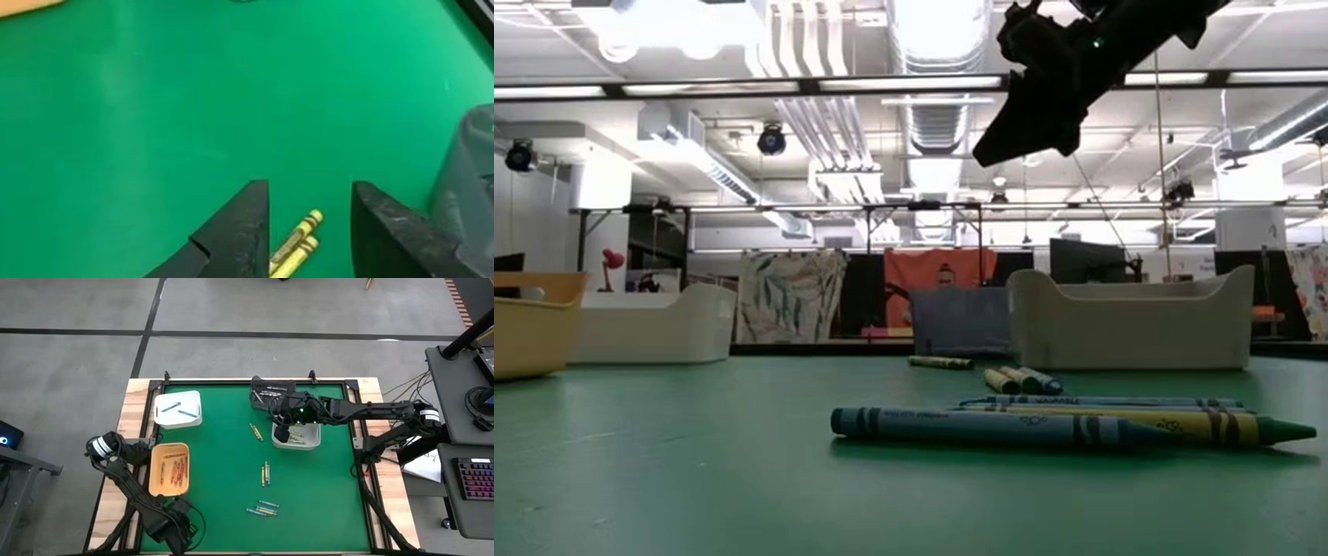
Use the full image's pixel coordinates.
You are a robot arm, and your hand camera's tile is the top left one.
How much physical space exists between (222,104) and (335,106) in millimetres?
88

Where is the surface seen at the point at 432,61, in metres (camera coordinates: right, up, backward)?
(0.157, 0.065, -0.381)

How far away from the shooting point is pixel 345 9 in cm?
41.6

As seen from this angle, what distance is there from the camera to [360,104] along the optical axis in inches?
14.13

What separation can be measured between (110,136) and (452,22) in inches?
12.25

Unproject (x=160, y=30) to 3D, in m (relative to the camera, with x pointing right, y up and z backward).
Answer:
(-0.074, 0.094, -0.404)

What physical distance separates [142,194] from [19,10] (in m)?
0.213

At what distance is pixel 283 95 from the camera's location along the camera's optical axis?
365 millimetres

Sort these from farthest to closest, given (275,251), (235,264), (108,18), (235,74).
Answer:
(108,18) → (235,74) → (275,251) → (235,264)

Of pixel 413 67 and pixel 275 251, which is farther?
pixel 413 67

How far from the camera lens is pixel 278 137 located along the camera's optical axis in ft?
1.131

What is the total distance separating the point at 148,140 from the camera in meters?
0.345

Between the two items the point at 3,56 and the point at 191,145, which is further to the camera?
the point at 3,56

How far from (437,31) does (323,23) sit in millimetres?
102

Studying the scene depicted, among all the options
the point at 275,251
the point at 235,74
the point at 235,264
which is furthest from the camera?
the point at 235,74

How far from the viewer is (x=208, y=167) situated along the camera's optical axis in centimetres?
33.2

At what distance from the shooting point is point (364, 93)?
0.365 m

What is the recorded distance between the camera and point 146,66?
383 mm

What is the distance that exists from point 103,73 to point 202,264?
338mm

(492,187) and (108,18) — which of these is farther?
(108,18)

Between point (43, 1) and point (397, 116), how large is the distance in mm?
315

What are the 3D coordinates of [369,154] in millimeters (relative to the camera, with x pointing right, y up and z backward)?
(90, -11, -335)

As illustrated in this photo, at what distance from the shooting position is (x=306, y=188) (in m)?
0.321
